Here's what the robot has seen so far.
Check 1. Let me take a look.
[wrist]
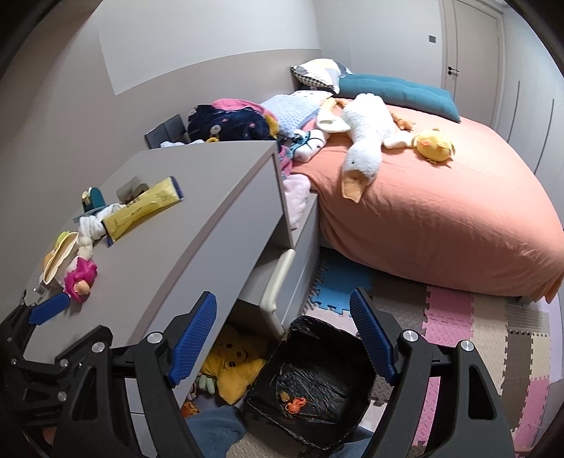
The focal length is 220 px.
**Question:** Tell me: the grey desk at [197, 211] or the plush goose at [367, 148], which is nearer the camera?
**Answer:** Should be the grey desk.

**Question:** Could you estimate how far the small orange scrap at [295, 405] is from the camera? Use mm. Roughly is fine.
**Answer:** 620 mm.

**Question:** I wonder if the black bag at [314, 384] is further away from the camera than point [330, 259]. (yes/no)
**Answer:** no

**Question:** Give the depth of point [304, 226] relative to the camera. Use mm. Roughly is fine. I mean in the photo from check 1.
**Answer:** Around 684 mm.

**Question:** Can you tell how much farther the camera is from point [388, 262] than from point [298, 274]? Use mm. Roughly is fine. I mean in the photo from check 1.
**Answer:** About 127 mm further away.

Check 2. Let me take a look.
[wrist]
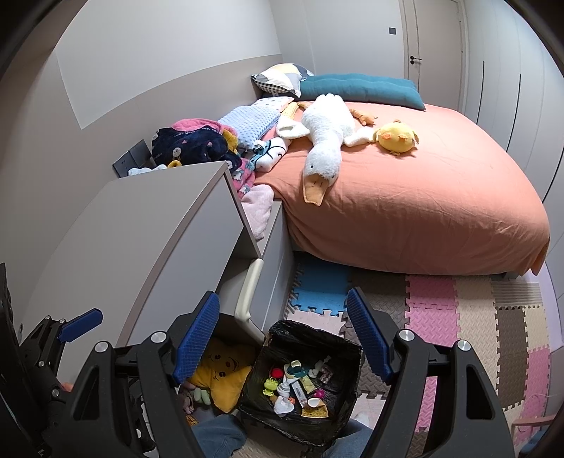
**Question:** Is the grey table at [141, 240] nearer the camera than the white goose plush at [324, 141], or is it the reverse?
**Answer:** The grey table, I think.

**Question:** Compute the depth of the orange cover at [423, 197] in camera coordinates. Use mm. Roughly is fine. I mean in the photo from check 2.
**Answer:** Approximately 671 mm.

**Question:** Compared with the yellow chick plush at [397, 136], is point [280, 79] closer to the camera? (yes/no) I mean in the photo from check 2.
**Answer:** no

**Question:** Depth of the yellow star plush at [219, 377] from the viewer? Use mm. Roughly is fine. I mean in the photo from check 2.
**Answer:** It's roughly 685 mm from the lens.

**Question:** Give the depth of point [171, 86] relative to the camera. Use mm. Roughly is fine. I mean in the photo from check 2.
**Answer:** 698 mm or so.

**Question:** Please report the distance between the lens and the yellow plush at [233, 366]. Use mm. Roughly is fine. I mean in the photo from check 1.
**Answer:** Approximately 692 mm.

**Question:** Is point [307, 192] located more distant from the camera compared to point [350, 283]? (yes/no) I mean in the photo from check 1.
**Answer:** no

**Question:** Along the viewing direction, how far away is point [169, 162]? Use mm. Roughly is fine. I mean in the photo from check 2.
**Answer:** 626 mm.

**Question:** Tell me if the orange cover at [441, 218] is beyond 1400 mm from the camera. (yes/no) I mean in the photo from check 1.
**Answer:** no

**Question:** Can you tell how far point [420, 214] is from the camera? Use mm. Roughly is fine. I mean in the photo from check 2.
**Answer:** Approximately 678 mm.

